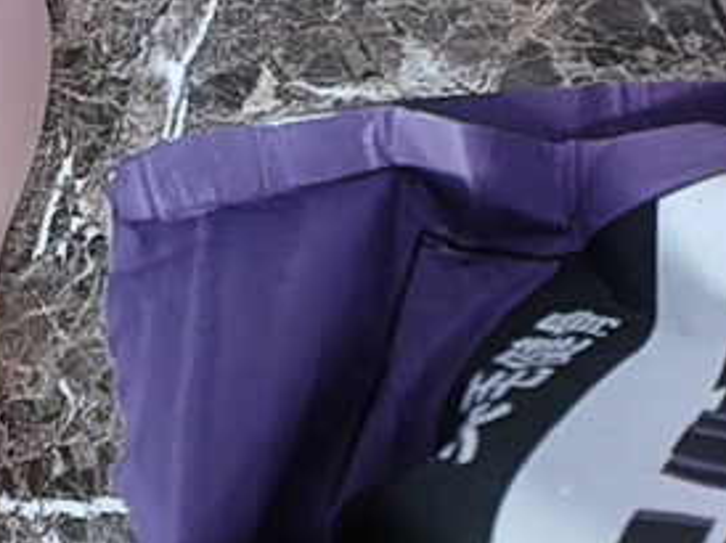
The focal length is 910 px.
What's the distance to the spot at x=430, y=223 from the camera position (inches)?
4.4

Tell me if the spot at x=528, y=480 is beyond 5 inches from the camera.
no

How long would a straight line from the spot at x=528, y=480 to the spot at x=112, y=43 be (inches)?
10.6

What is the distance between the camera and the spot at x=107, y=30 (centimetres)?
31.3

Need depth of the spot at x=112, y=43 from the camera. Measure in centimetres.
30.9

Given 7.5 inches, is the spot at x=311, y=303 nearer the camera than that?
yes

